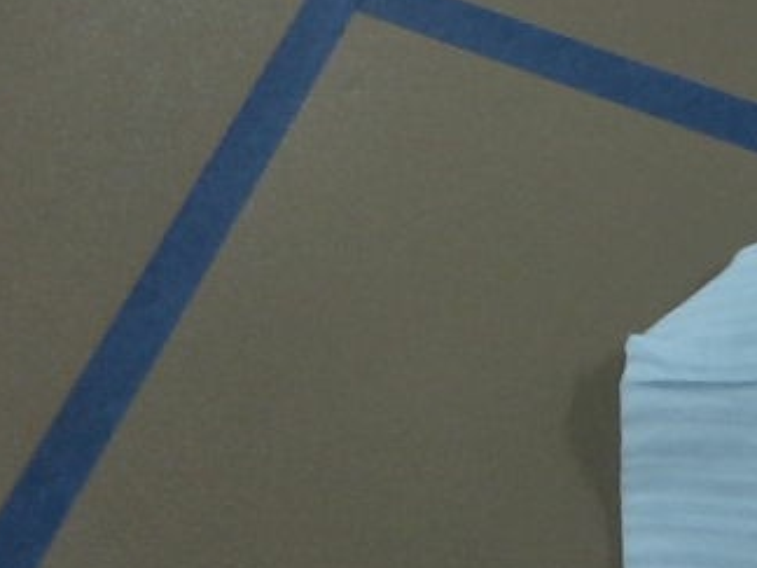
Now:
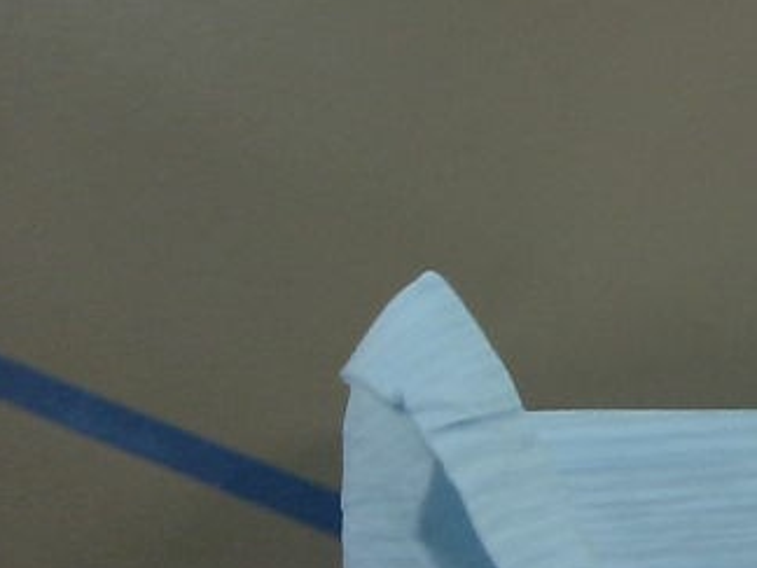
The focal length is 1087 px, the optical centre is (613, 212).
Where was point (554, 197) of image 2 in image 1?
out of view
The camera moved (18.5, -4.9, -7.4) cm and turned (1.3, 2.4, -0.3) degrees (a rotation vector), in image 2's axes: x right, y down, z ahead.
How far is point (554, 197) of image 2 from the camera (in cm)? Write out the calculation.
Match in image 1: out of view, so can't triangulate
Depth ≈ 31.1 cm
